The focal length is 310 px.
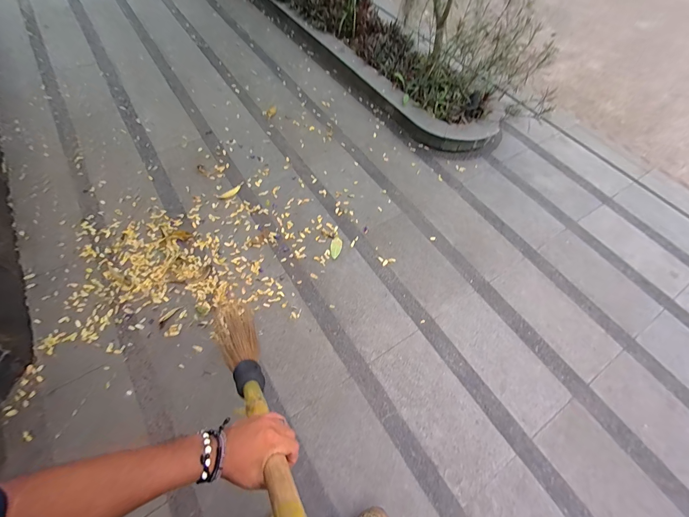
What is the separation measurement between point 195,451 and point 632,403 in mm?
1803

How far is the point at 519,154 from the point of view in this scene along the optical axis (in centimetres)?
218.4

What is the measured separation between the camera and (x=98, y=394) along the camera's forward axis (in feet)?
3.961

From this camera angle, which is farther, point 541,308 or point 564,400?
point 541,308

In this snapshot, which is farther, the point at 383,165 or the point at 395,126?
the point at 395,126

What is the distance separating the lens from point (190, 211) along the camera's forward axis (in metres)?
1.683

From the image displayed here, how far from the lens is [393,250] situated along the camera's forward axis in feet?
5.453

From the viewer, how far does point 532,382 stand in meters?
1.370

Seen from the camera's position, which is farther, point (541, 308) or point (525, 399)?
point (541, 308)

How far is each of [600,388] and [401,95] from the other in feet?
6.883

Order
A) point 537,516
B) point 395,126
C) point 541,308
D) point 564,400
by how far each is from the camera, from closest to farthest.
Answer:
point 537,516 < point 564,400 < point 541,308 < point 395,126

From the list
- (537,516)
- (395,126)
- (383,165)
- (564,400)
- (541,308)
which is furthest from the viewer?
(395,126)

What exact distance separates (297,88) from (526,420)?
2.608 metres

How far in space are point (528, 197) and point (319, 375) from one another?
1713 mm

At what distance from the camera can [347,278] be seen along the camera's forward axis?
1.546m

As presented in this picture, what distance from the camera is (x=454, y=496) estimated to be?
1145mm

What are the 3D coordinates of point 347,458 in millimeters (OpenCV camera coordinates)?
(13, 766, 1180)

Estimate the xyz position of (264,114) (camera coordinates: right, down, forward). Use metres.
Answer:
(-0.578, -1.041, 2.234)

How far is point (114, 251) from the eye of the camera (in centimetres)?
150.5

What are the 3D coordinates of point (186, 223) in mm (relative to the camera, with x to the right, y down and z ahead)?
(-839, -189, 1640)

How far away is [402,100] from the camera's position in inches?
86.39

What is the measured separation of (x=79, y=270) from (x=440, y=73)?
7.987 ft

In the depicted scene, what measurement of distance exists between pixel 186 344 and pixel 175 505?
0.557 metres
